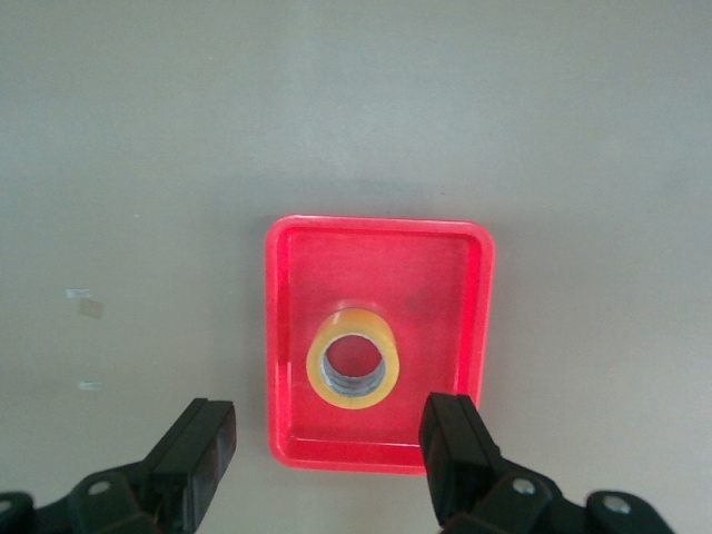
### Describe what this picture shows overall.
A shallow red tray with a roll of yellowish tape in it sits on a plain grey surface. Two black gripper fingers reach in from the bottom edge, one of them overlapping the tray's lower right corner. A few small pale patches are visible on the surface at the left.

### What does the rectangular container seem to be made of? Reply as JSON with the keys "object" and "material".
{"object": "rectangular container", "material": "plastic"}

### the depth at the spot at [526, 284]?
Somewhere near 0.530 m.

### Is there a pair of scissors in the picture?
No, there isn't.

